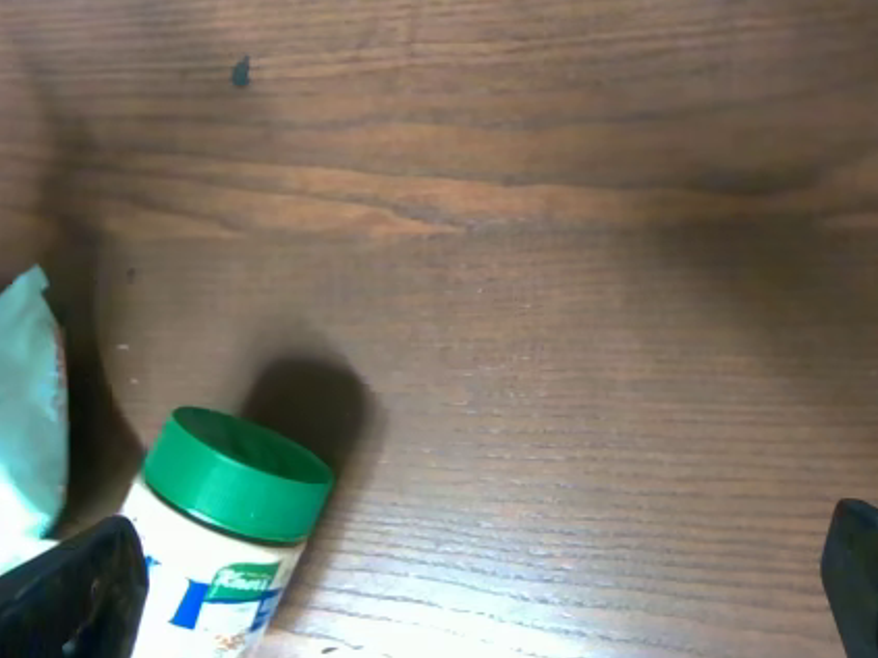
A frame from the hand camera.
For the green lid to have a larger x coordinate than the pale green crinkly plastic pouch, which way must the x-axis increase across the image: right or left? right
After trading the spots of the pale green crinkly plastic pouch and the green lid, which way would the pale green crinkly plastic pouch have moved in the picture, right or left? right
